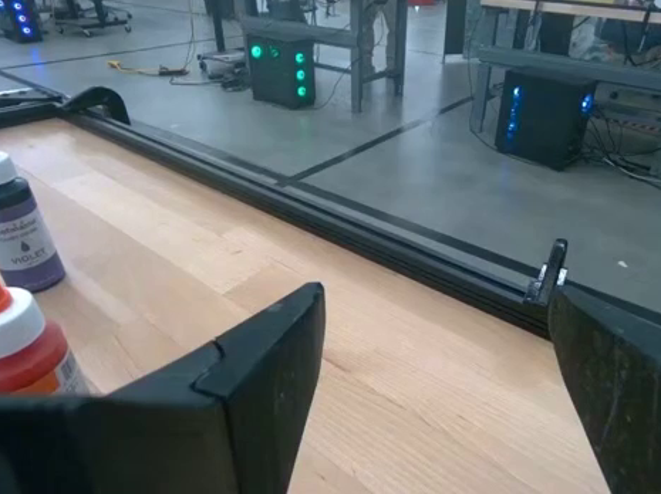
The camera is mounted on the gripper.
Query: If a flash went off at the camera, which object would its light reach last, the purple bottle at x=0, y=203 or the small bottle at x=9, y=344?
Result: the purple bottle
Query: Turning the picture 90 degrees anticlockwise into portrait, which half would hold the small bottle at x=9, y=344, the bottom or top?
Result: bottom
Query: Once the picture is rotated 180 degrees, which would have the larger top-origin y pixel value, the small bottle at x=9, y=344 or the purple bottle at x=0, y=203?
Result: the purple bottle
